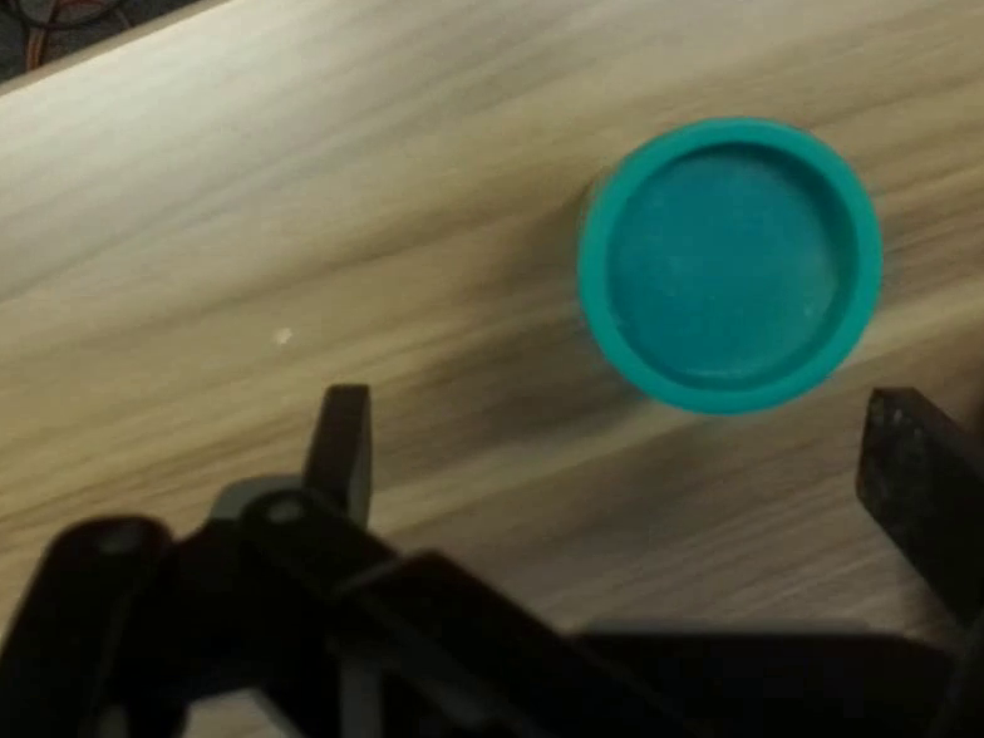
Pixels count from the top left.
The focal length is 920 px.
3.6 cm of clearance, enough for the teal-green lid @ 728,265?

no

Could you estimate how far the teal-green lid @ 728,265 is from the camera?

approximately 161 mm

